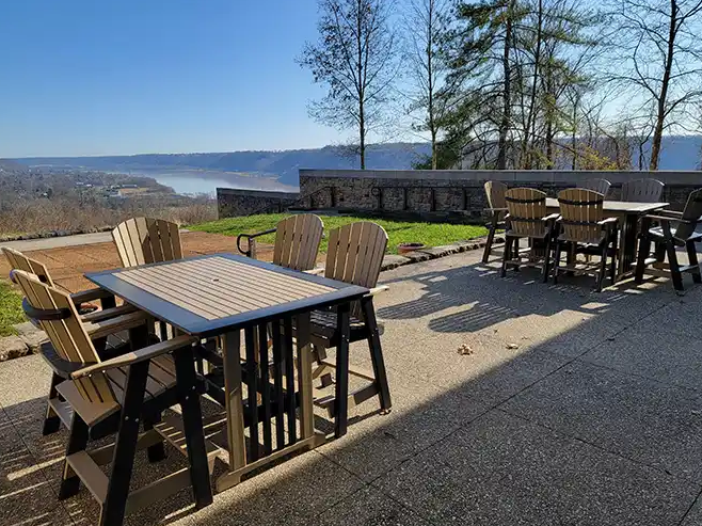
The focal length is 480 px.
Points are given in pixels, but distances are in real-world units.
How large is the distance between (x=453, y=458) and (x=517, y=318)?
2.10 metres

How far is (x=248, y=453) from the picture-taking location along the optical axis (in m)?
1.91

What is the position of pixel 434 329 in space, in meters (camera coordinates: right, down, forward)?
(0.64, 0.50, 3.64)

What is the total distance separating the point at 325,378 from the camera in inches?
108

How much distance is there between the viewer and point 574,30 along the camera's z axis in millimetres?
13275

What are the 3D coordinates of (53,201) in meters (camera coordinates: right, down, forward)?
(-10.98, -2.29, 17.58)

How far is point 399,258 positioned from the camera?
5920 millimetres

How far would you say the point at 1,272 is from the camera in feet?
18.9

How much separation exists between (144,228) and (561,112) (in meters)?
13.6

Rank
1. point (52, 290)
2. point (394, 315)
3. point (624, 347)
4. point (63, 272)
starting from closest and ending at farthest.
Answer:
point (52, 290) → point (624, 347) → point (394, 315) → point (63, 272)

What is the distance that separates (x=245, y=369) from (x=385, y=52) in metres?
15.7

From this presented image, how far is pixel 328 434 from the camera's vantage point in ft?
7.14

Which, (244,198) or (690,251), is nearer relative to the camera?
(690,251)

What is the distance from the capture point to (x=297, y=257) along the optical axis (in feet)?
10.2

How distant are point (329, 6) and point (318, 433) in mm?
15973

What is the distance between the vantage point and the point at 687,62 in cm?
1078

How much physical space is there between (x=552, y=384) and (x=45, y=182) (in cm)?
3046

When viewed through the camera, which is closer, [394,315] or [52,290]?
[52,290]

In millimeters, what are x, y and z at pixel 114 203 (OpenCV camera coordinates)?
(-10298, -2608, 20754)

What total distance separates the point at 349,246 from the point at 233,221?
922 cm

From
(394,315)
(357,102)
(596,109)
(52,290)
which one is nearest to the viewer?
(52,290)

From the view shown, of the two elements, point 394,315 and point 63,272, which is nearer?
point 394,315

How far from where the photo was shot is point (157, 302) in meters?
1.96
